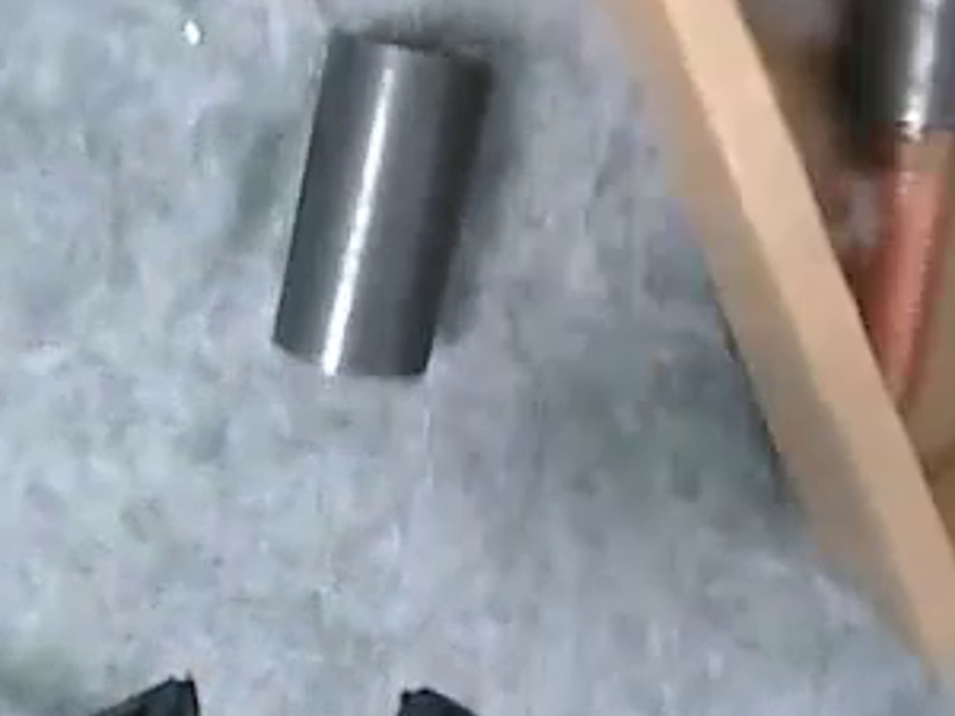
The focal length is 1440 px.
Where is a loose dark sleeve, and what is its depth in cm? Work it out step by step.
Location: (380, 205)
Edges: (352, 372), (415, 37)
Size in pixels = sqrt((415 - 352)**2 + (372 - 37)**2) = 341 px
Actual size ~ 3.6 cm
Depth = focal length * actual size / size in pixels = 1440 * 3.6 / 341 = 15.2 cm
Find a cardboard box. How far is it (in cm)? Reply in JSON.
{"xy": [746, 217], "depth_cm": 13.0}
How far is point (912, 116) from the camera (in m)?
0.150
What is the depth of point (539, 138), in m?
0.166
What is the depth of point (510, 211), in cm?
16.8
